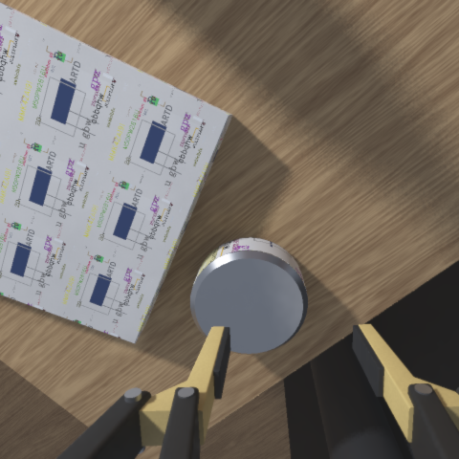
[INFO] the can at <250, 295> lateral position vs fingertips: 0.022 m to the left.
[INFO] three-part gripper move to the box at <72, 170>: 0.135 m to the left / 0.070 m up / 0.086 m forward.
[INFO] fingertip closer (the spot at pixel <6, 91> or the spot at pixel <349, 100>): The spot at pixel <349, 100>.
